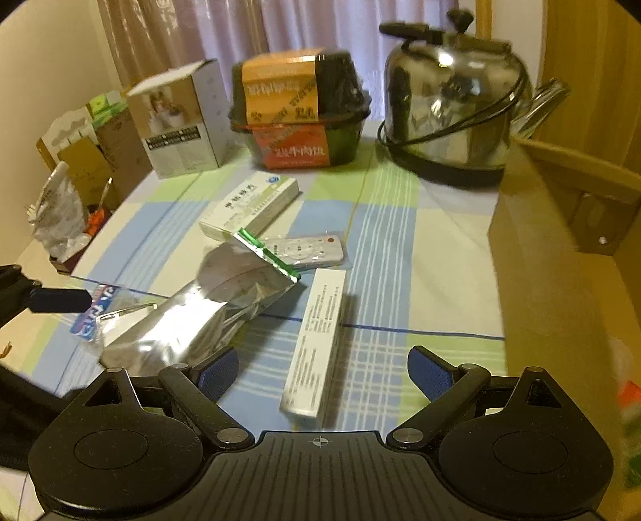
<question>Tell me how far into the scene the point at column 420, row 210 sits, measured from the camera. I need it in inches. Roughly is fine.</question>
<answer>Roughly 14 inches.</answer>
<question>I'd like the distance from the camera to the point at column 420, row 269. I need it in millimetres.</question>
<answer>Estimated at 288 millimetres.</answer>
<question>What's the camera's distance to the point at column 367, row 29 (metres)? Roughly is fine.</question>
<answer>Looks like 0.95 metres.</answer>
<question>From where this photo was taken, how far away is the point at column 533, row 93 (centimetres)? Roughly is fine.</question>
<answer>24 centimetres, roughly.</answer>
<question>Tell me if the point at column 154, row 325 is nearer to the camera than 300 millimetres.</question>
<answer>yes</answer>
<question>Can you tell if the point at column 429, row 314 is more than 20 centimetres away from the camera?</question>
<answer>yes</answer>
